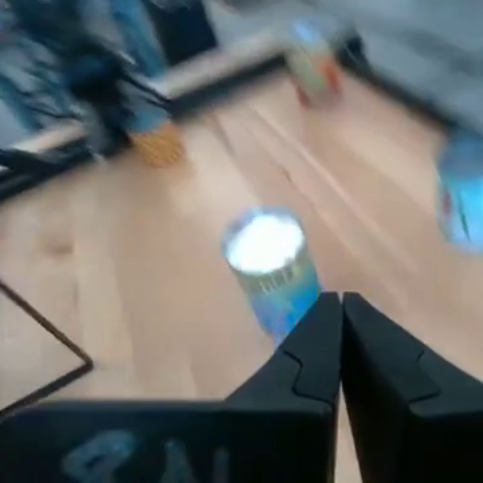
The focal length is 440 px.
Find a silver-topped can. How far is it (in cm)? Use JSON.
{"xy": [266, 255], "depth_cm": 33.0}
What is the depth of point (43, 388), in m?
0.42
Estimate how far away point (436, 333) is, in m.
0.35
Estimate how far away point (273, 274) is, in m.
0.33
